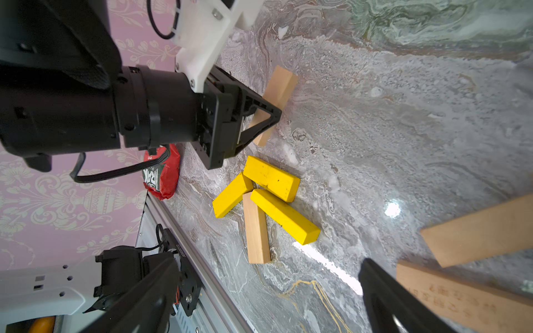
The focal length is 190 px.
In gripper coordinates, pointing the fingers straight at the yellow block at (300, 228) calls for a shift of 1.4 inches right and 2.1 inches down.
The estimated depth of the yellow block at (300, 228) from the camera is 7.6 inches.
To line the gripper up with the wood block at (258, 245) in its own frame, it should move 0.5 inches left and 4.6 inches down.
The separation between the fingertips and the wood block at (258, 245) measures 6.5 inches.
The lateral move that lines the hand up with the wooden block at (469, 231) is 5.3 inches right.
